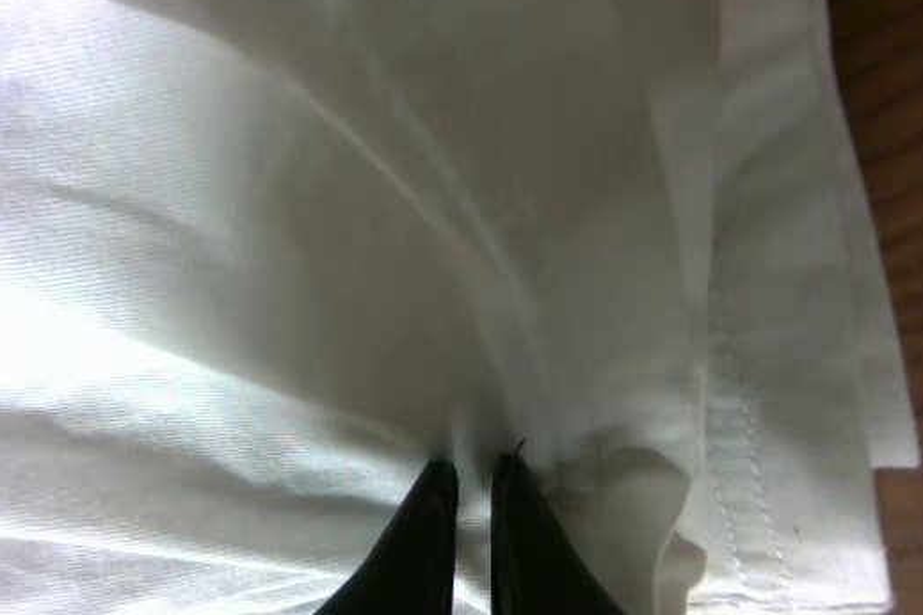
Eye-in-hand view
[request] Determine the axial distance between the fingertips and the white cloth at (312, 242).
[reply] roughly 0.5 cm
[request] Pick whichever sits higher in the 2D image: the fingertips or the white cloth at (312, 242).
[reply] the white cloth at (312, 242)
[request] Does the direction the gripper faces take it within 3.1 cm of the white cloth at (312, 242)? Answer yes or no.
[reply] no
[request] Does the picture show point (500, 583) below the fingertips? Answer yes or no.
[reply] yes
